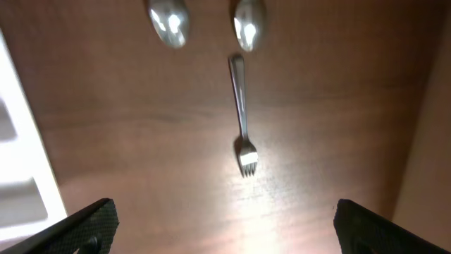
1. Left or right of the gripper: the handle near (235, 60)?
Right
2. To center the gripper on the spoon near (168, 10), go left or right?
Left
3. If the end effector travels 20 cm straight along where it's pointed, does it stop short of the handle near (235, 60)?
Yes
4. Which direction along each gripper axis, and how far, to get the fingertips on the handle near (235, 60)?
Right by 0.014 m, up by 0.025 m, forward by 0.236 m
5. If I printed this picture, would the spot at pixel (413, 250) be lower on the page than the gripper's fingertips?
Yes
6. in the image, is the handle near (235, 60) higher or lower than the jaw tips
Higher
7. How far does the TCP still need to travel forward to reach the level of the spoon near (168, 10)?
0.221 m
